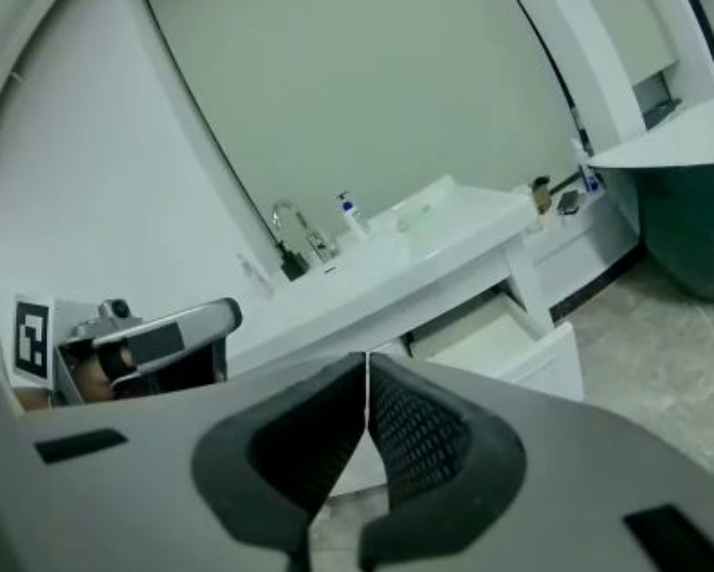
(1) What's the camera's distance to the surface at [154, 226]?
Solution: Approximately 98.0 centimetres
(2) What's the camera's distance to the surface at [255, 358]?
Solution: Approximately 56.6 centimetres
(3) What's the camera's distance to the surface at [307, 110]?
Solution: Approximately 94.8 centimetres
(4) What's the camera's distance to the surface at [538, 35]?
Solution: Approximately 74.6 centimetres
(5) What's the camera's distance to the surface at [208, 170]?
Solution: Approximately 91.6 centimetres
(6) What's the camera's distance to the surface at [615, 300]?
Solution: Approximately 91.1 centimetres
